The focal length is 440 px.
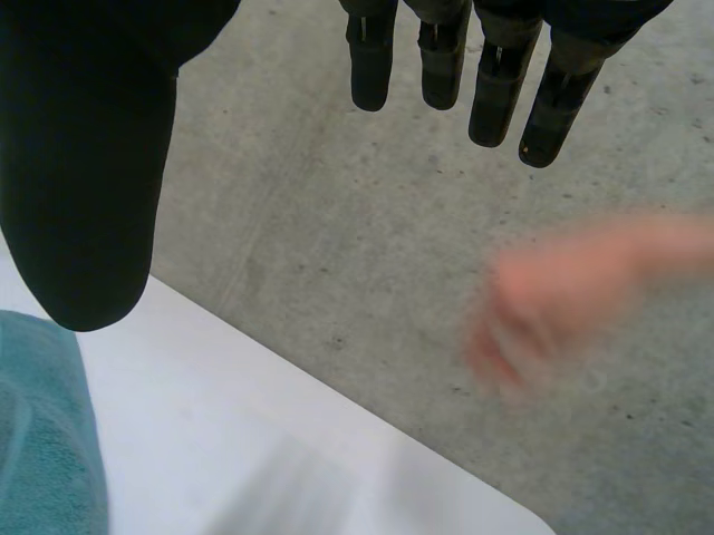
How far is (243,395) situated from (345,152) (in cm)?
39.2

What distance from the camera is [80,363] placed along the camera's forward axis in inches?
20.04

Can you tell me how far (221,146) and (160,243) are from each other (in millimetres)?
207

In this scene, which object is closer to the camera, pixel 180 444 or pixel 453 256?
pixel 180 444

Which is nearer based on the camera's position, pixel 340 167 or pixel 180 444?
pixel 180 444

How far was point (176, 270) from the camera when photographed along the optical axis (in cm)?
77.5

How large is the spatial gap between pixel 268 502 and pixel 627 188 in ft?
2.02

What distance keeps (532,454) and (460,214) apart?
1.276ft

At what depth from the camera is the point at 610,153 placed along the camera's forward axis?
0.61m

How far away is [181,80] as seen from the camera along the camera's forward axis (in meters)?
0.74

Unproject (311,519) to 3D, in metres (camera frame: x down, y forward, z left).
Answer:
(0.284, 0.484, 0.046)

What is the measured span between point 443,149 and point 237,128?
0.34 metres

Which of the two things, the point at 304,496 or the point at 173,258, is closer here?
the point at 304,496

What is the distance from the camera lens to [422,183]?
67.0 centimetres

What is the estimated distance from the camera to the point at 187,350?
0.64 meters

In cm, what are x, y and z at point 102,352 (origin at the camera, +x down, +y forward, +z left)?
(11.3, 55.3, 31.8)

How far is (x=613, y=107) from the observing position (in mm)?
604

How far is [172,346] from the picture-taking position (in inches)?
24.86

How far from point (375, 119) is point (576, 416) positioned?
54.4 centimetres

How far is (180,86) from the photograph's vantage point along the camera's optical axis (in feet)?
2.43

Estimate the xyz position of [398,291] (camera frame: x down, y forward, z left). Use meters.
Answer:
(0.043, 0.695, -0.072)
